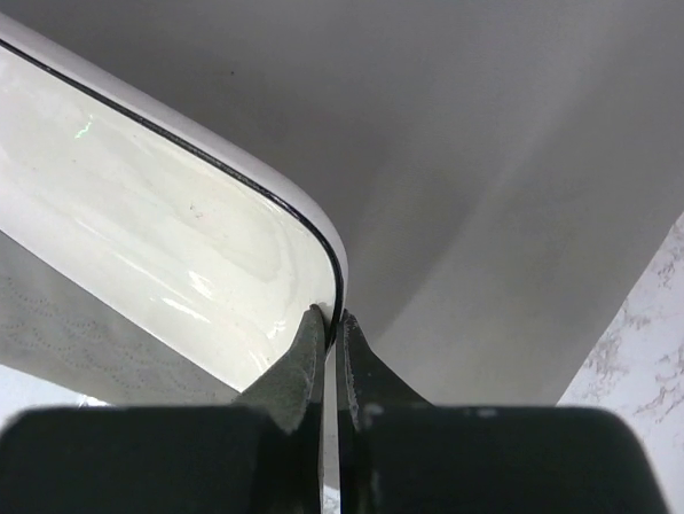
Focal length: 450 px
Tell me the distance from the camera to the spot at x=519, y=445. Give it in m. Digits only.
0.032
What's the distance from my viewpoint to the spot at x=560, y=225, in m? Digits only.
0.235
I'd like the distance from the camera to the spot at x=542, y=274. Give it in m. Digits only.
0.243
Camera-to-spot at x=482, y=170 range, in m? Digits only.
0.231
